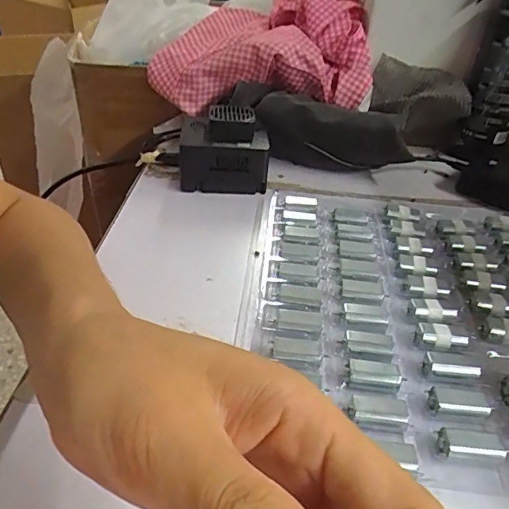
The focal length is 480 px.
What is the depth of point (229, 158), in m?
0.41
